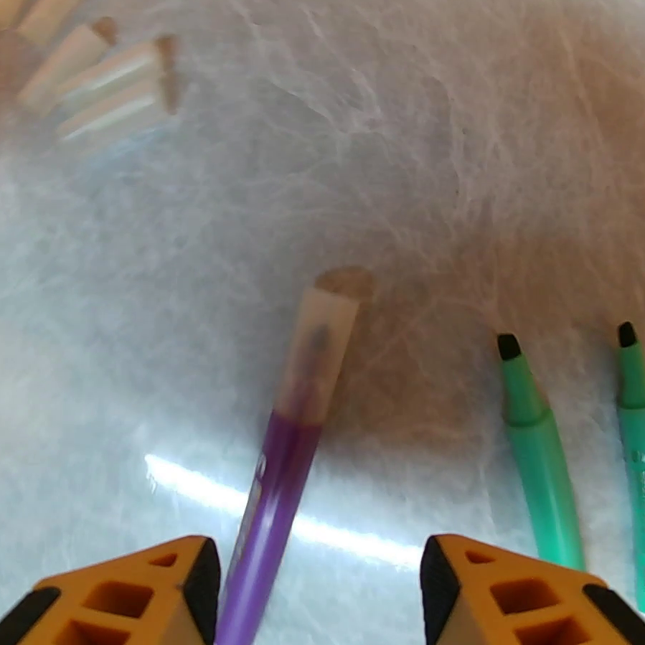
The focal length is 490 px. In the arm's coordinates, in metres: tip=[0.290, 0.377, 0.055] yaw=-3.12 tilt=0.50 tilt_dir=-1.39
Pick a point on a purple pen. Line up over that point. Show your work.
Purple pen: pixel (327, 314)
Going straight down, the gripper lands at: (329, 468)
Error right in the picture ~ -0.001 m
Error up in the picture ~ 0.047 m
Picture right, in the arm's axes = (cos(yaw), sin(yaw)) = (cos(-3.12), sin(-3.12)) = (-1.000, -0.022)
Picture up, in the arm's axes = (-sin(yaw), cos(yaw)) = (0.022, -1.000)
Move = error right * picture right + error up * picture up = -0.001 * (-1.000, -0.022) + 0.047 * (0.022, -1.000) = (0.002, -0.047) m
Goal = tip + move = (0.290, 0.377) + (0.002, -0.047) = (0.292, 0.330) m
Length of the move = sqrt(0.002**2 + (-0.047)**2) = 0.047 m
Lined up before the move (within 0.02 m)? 0.047 >= 0.02, so no
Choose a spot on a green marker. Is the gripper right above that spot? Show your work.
Green marker: pixel (537, 452)
Going straight down, the gripper lands at: (329, 468)
Error right in the picture ~ 0.061 m
Error up in the picture ~ 0.007 m
Picture right, in the arm's axes = (cos(yaw), sin(yaw)) = (cos(-3.12), sin(-3.12)) = (-1.000, -0.022)
Picture up, in the arm's axes = (-sin(yaw), cos(yaw)) = (0.022, -1.000)
Move = error right * picture right + error up * picture up = 0.061 * (-1.000, -0.022) + 0.007 * (0.022, -1.000) = (-0.061, -0.008) m
Goal = tip + move = (0.290, 0.377) + (-0.061, -0.008) = (0.229, 0.369) m
Length of the move = sqrt((-0.061)**2 + (-0.008)**2) = 0.062 m
Lined up (within 0.02 m)? 0.062 >= 0.02, so no
